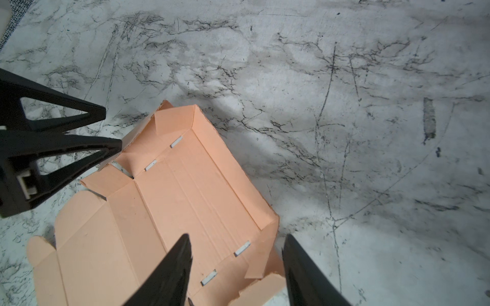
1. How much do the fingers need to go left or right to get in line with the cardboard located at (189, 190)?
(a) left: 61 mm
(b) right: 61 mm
a
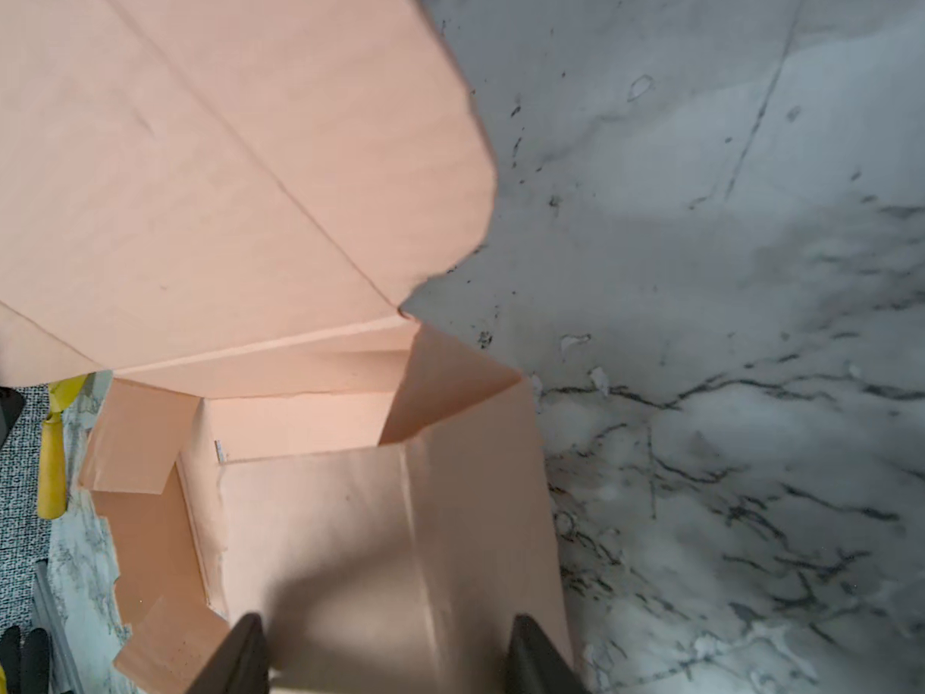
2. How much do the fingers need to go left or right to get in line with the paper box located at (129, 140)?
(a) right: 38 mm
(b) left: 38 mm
b
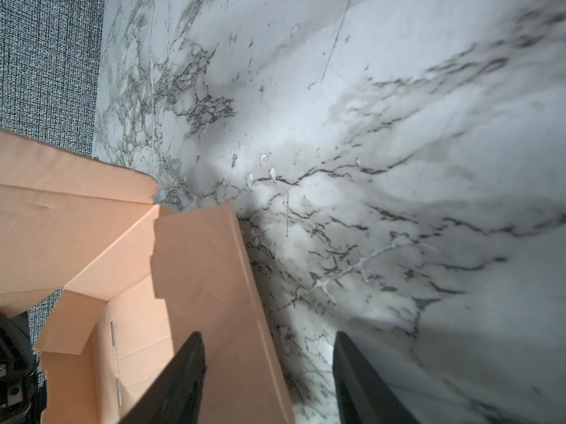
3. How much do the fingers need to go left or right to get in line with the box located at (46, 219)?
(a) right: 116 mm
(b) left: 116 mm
b
